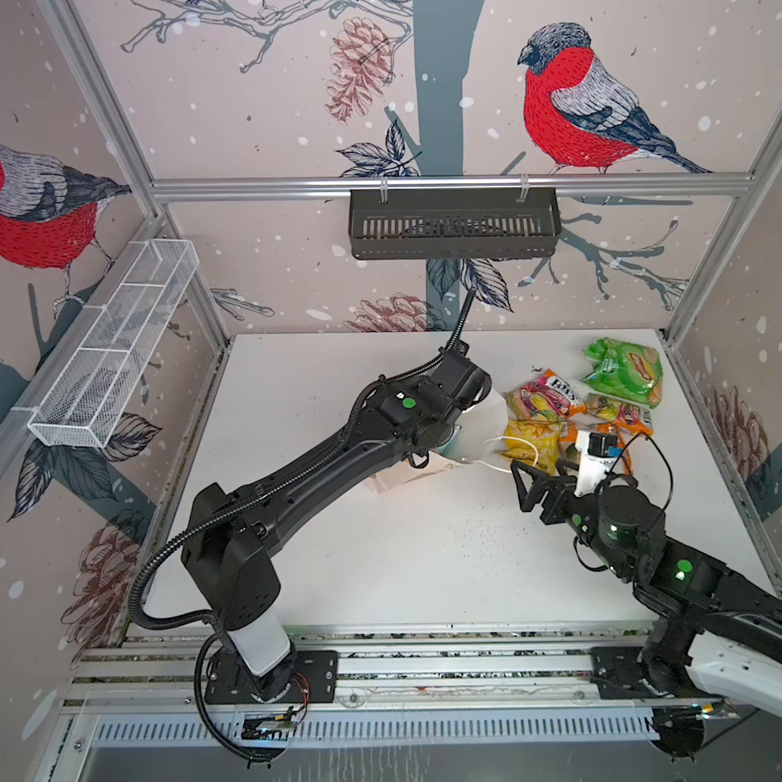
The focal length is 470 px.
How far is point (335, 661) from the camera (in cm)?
75.7
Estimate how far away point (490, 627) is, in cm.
81.0
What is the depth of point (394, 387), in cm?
57.2
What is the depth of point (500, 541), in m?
0.886
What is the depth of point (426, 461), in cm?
65.5
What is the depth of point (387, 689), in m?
0.737
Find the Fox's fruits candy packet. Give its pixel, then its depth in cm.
(550, 396), 106.2 cm
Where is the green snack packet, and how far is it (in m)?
(632, 370), 1.043 m
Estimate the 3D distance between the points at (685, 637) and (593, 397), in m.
0.524
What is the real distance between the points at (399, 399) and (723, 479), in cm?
79.1
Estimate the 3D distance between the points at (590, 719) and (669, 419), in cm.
63.3
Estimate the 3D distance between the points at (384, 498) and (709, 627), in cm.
56.2
